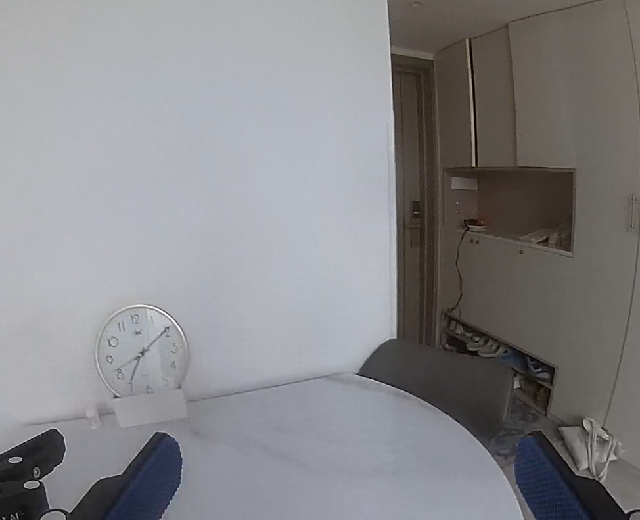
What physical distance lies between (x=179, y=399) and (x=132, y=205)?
50.0 centimetres

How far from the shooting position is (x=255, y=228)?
1047mm

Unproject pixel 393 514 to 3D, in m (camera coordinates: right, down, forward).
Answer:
(0.125, 0.435, 0.593)

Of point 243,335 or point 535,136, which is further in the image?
point 535,136

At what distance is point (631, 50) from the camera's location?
1256 mm

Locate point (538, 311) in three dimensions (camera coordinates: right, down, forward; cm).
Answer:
(122.9, 25.7, 204.6)

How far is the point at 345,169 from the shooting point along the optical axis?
1103 mm

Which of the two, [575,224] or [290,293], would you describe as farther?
[575,224]

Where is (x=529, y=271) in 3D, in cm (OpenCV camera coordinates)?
(119.2, 3.2, 210.4)

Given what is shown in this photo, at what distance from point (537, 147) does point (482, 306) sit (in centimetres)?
112.0

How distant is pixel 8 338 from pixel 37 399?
19.1cm

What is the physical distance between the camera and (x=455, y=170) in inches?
108.07

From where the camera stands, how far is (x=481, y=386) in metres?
0.941

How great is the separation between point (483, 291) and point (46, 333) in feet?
7.948

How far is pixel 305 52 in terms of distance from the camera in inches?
39.70

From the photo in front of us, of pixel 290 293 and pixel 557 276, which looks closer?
pixel 290 293

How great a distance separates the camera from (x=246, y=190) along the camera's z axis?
3.359ft

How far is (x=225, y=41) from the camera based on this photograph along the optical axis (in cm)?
93.6

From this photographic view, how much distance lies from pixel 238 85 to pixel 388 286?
2.344 ft

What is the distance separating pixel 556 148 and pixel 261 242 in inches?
65.69

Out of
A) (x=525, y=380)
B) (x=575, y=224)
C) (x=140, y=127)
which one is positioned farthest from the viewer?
(x=525, y=380)

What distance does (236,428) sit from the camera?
0.892 meters

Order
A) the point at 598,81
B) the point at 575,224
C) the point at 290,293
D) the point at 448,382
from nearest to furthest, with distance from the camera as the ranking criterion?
the point at 448,382 → the point at 290,293 → the point at 598,81 → the point at 575,224
